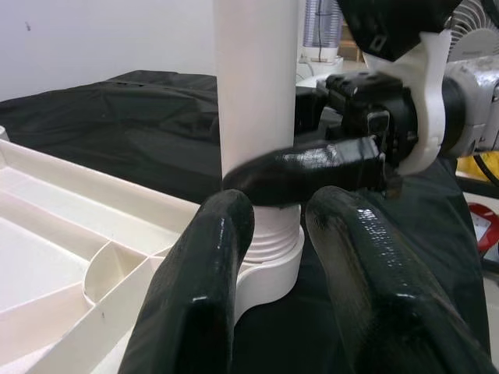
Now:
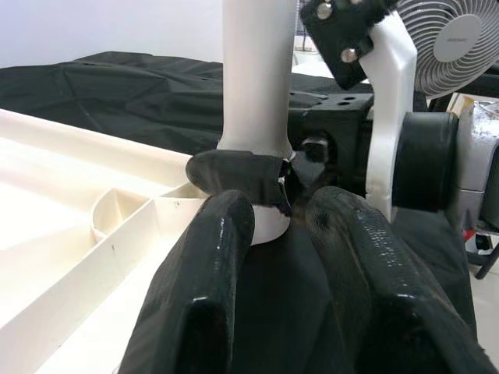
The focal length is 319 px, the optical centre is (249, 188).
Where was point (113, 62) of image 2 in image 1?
[144, 83]
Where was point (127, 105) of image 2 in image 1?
[161, 124]
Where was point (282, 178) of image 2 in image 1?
moved
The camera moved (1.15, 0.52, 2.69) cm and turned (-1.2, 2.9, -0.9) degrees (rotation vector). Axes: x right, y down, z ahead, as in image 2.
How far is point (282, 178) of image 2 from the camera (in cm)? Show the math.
In image 1: it moved, so can't triangulate
Depth by eye ≈ 13.6 cm
